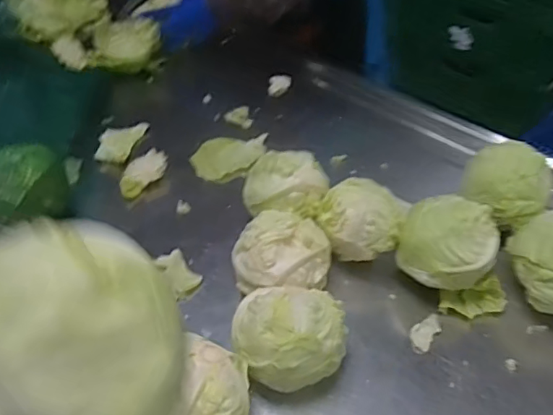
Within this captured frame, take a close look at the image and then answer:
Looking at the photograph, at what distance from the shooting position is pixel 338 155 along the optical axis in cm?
87.9

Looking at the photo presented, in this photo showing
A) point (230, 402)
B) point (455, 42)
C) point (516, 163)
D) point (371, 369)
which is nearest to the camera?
point (230, 402)

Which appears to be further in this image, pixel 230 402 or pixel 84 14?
pixel 84 14

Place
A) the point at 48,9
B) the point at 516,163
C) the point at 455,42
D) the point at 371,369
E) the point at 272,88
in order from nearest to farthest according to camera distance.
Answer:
1. the point at 371,369
2. the point at 516,163
3. the point at 272,88
4. the point at 48,9
5. the point at 455,42

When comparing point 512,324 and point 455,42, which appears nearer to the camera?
point 512,324

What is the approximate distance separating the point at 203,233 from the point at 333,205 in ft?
0.658

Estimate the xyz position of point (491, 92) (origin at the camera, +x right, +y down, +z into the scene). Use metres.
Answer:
(0.849, -0.456, 2.100)

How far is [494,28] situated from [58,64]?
5.254 ft

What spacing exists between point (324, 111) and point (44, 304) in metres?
0.834

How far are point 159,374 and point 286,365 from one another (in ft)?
1.118

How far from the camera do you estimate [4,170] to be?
2.274 ft

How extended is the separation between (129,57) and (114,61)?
2.8 centimetres

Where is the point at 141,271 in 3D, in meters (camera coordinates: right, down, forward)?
(-0.056, 0.026, 0.225)

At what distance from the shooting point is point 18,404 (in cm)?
19.5

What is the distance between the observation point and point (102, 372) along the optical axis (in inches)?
8.05

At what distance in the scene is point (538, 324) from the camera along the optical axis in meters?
0.662

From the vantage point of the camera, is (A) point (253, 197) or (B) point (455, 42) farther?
(B) point (455, 42)

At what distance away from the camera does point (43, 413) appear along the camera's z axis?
197 mm

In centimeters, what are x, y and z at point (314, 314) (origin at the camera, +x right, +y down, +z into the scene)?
(4.0, 11.0, 55.4)

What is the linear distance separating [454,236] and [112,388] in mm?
496

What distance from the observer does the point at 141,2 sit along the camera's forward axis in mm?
1083

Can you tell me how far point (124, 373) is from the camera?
0.680 ft

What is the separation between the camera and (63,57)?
105.6cm
